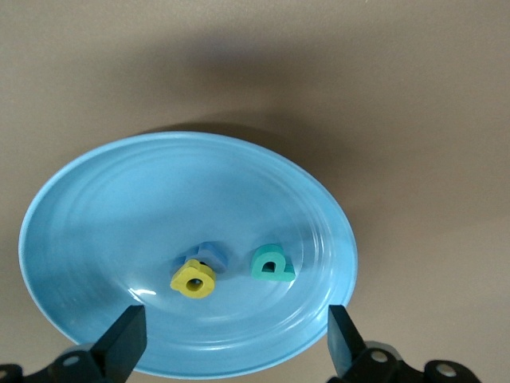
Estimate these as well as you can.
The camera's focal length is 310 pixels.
<question>Sideways and up-down adjustment to point the claw at the round blue shallow plate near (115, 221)? Answer in cm.</question>
<answer>left 7.5 cm / up 4.4 cm</answer>
<question>Tell me how much farther the gripper must advance to line up with the round blue shallow plate. Answer in cm.</question>
<answer>around 2.5 cm</answer>
